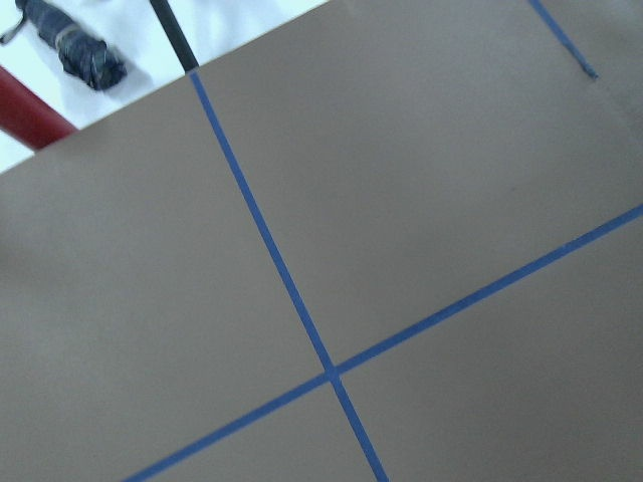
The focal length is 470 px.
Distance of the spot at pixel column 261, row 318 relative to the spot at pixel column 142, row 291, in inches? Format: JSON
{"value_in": 5.9}
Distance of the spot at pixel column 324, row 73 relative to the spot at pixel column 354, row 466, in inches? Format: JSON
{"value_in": 18.1}
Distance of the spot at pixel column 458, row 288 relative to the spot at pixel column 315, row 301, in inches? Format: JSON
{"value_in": 6.0}
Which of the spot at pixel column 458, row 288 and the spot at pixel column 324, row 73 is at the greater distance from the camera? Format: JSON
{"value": "spot at pixel column 324, row 73"}
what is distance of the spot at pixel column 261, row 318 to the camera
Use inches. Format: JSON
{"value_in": 20.1}
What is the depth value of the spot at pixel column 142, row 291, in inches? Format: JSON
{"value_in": 21.4}
